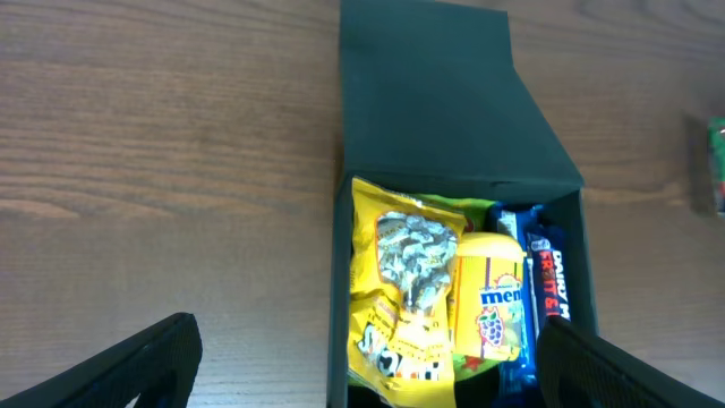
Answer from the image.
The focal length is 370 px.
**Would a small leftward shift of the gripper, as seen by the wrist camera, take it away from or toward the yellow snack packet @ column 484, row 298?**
Away from

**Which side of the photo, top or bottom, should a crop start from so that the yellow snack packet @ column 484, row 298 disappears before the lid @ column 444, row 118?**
Bottom

